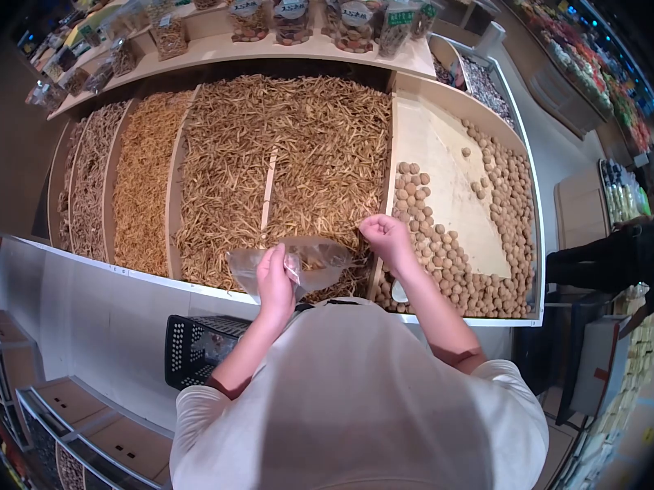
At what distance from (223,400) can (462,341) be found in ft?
1.413

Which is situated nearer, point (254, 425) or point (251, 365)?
point (254, 425)

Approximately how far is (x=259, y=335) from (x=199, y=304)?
1207 mm

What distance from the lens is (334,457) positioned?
6.53 inches

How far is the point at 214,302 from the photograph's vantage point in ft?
4.349

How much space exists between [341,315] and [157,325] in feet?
5.657

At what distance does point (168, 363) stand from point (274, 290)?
38.56 inches

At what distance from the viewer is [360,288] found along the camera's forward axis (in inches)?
27.10

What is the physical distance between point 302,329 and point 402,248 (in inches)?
9.21

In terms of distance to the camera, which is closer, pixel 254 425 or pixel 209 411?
pixel 254 425

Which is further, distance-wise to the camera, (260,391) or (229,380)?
(229,380)

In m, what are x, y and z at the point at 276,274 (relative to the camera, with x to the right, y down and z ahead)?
(-0.081, 0.048, 0.398)

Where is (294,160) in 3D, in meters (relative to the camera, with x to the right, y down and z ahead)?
(-0.077, -0.207, 0.584)

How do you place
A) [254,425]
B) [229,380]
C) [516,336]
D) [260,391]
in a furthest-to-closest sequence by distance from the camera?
[516,336] > [229,380] > [260,391] > [254,425]

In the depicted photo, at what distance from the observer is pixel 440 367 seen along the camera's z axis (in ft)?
0.875

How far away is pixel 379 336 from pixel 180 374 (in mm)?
1149

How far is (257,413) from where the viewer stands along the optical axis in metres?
0.223

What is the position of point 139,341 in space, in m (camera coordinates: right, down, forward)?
(-1.416, 0.713, 1.397)

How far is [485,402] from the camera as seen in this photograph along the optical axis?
0.191 metres

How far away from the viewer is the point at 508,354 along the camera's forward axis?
1.351 metres

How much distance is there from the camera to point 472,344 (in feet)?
1.270

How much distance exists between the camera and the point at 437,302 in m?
0.428

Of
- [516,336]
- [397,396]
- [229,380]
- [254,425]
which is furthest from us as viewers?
[516,336]
